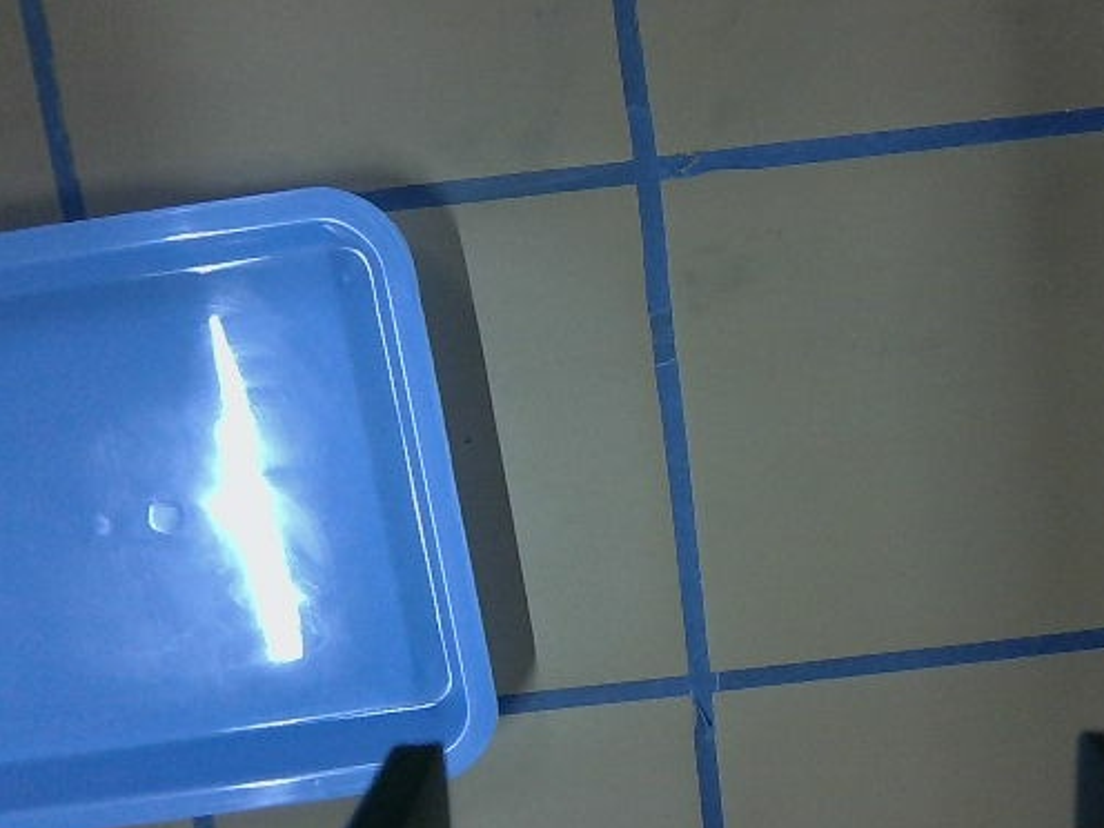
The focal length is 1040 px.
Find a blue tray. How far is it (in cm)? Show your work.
Position in the image: (221, 597)
Endpoints: (153, 215), (233, 808)
Size in pixels = √((233 − 153)² + (808 − 215)²) = 598 px
Physical size ≈ 26.3 cm
Distance = focal length × physical size ÷ size in pixels = 1040 × 26.3 ÷ 598 = 45.7 cm
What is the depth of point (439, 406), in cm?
43.2
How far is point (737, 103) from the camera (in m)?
0.439
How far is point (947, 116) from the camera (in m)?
0.442
